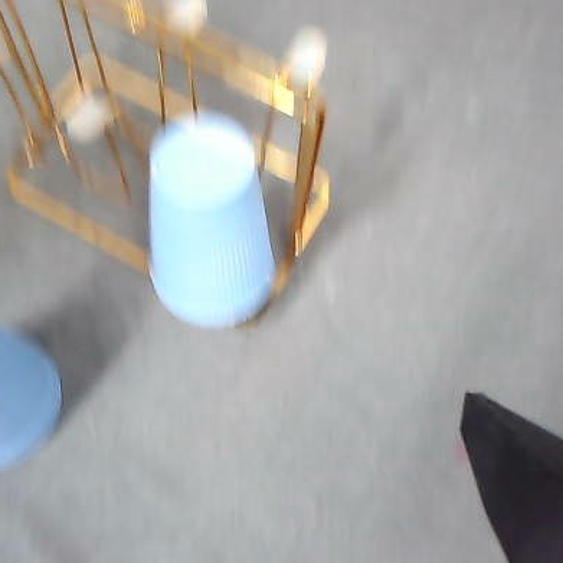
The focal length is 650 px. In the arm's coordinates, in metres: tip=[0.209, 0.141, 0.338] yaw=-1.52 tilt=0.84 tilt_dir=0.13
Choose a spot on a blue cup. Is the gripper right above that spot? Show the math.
Blue cup: pixel (213, 264)
Where the gripper would land: (266, 538)
Error right in the picture: about -0.024 m
Error up in the picture: about 0.138 m
Picture right, in the arm's axes = (cos(yaw), sin(yaw)) = (cos(-1.52), sin(-1.52)) = (0.051, -0.999)
Picture up, in the arm's axes = (-sin(yaw), cos(yaw)) = (0.999, 0.051)
Move = error right * picture right + error up * picture up = -0.024 * (0.051, -0.999) + 0.138 * (0.999, 0.051) = (0.137, 0.031) m
New position = tip + move = (0.209, 0.141) + (0.137, 0.031) = (0.346, 0.172) m
Distance to move = sqrt(0.137^2 + 0.031^2) = 0.140 m
Lined up (within 0.02 m)? 0.140 >= 0.02, so no
